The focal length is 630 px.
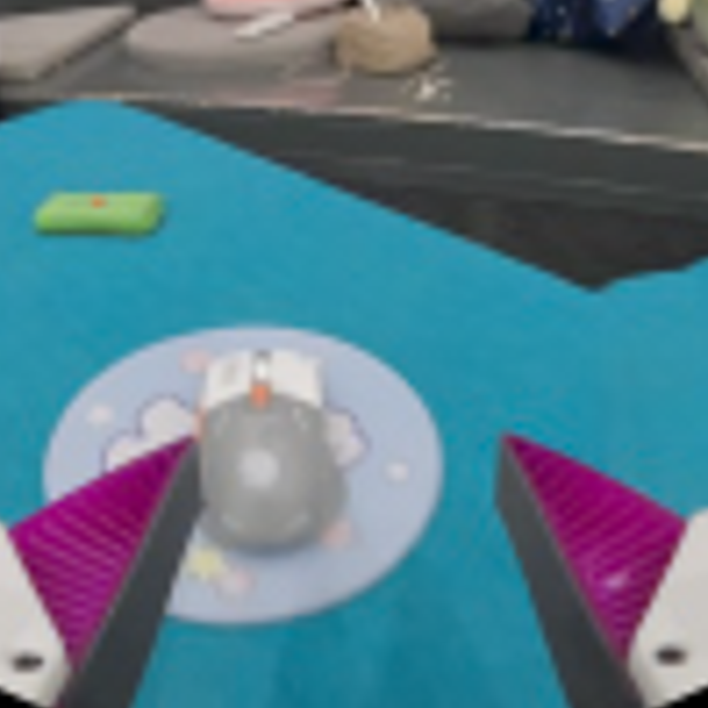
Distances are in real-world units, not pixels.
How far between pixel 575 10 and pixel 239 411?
99.3cm

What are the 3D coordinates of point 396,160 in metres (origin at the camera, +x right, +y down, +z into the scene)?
(0.053, -0.234, 0.740)

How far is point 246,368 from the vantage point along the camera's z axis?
0.330 meters

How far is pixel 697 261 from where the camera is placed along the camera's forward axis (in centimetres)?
72.6

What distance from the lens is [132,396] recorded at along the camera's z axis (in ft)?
1.125

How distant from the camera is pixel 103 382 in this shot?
35.1 cm

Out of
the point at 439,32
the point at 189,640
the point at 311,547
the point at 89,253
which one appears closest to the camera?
the point at 189,640

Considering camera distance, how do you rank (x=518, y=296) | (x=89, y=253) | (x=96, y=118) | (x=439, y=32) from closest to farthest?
(x=518, y=296), (x=89, y=253), (x=96, y=118), (x=439, y=32)

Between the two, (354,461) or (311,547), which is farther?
(354,461)

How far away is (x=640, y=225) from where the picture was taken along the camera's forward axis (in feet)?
2.371

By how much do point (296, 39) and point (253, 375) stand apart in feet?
2.445

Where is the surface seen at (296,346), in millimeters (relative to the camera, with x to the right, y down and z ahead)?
(-35, -4, 381)

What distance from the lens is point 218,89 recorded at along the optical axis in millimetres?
797

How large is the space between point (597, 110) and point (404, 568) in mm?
682

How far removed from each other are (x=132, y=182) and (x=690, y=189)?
2.107ft

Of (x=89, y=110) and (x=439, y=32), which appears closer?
(x=89, y=110)

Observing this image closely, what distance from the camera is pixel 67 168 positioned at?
592mm

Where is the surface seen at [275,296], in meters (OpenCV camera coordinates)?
(-0.053, -0.038, 0.424)

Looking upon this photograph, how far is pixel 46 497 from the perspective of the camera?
11.23 inches

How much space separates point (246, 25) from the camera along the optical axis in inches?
36.03

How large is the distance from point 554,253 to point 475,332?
0.434m

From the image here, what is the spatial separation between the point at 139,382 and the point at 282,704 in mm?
206

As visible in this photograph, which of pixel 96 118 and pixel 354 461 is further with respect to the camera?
pixel 96 118
